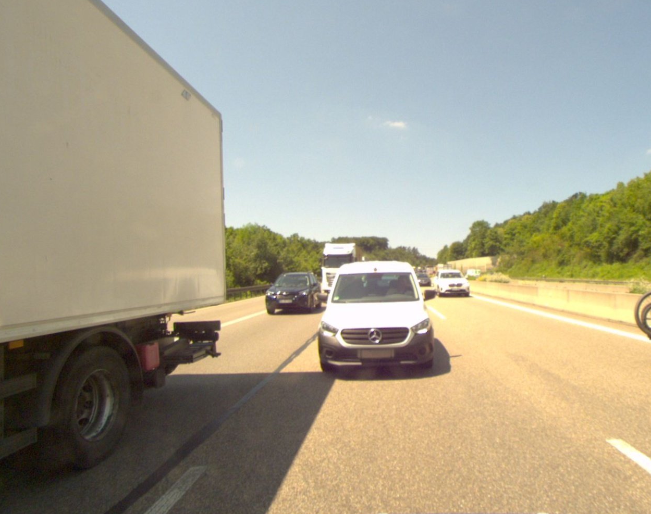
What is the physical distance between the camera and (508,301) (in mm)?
23358

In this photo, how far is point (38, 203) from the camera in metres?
3.62

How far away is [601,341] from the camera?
9.95 m

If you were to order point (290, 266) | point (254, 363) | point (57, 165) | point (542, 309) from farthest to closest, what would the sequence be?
point (290, 266), point (542, 309), point (254, 363), point (57, 165)

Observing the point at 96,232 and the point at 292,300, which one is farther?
the point at 292,300

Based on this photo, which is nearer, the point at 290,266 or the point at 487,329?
the point at 487,329

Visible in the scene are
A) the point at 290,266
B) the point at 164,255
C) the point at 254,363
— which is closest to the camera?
the point at 164,255

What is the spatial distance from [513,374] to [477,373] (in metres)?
0.57

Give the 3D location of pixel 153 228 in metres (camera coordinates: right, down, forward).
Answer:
(-1.73, -0.27, 5.20)

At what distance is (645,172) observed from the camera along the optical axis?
243 ft

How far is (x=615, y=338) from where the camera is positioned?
1020 cm

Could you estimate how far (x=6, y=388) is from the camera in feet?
11.7

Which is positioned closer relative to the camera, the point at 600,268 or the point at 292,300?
the point at 292,300

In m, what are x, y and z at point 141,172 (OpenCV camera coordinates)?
(-1.78, -0.82, 5.03)

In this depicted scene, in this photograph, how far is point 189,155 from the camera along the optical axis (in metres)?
6.29

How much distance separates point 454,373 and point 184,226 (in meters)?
4.70

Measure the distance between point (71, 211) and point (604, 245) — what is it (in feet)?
254

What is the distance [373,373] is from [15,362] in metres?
5.41

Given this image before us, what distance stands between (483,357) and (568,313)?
348 inches

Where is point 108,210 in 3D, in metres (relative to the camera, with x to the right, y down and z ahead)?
(-1.86, -0.39, 4.45)

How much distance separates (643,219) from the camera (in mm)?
59438

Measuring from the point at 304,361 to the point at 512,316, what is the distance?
9.73 m

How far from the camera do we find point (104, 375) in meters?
4.35
